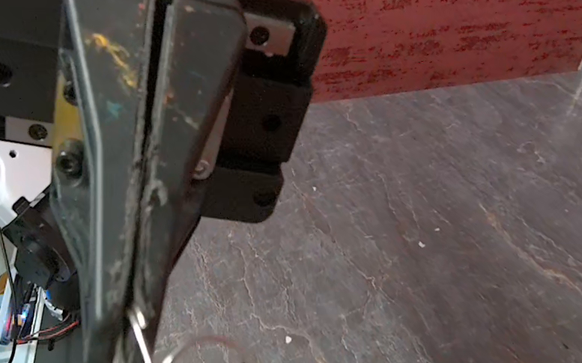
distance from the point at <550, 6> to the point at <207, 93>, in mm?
804 millimetres
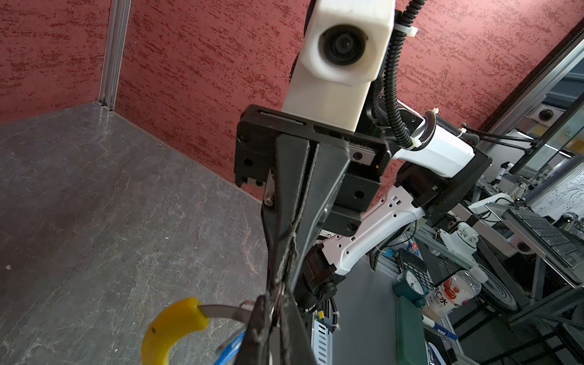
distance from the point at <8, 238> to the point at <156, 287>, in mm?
241 millimetres
